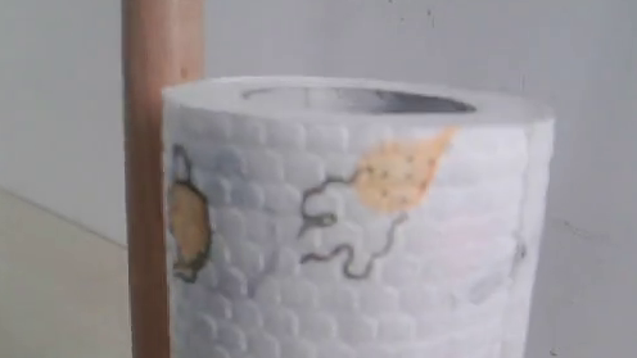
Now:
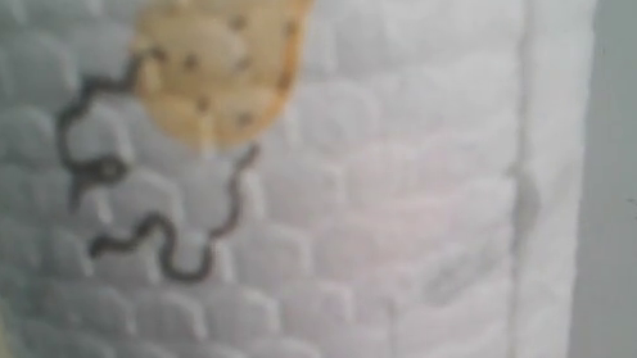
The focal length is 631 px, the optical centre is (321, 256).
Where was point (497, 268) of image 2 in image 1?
moved
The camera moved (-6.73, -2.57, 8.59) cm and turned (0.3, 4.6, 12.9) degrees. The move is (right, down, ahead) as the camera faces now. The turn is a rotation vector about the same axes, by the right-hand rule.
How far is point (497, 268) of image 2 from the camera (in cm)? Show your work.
Match in image 1: it moved, so can't triangulate
Estimated depth ≈ 6.5 cm
